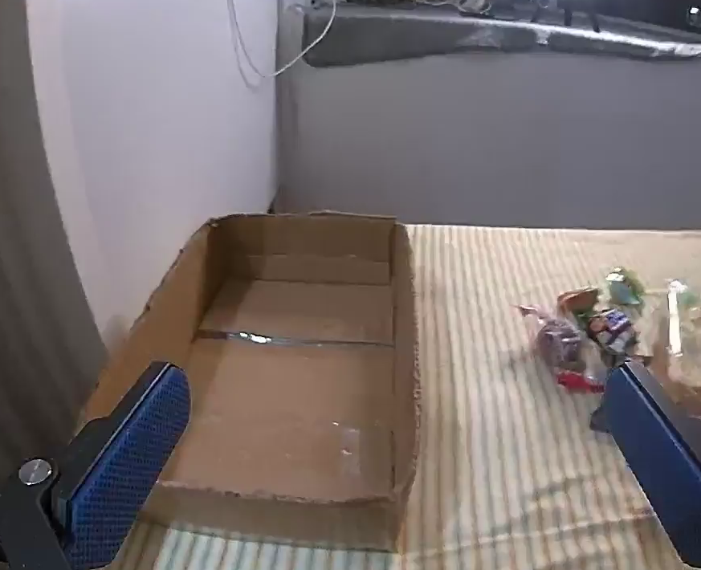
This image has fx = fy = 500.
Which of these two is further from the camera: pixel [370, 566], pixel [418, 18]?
For pixel [370, 566] versus pixel [418, 18], the deeper object is pixel [418, 18].
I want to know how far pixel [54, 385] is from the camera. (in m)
The estimated depth of pixel [54, 385] from the camera is 0.377 meters.
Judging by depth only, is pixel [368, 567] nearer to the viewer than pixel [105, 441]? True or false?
False
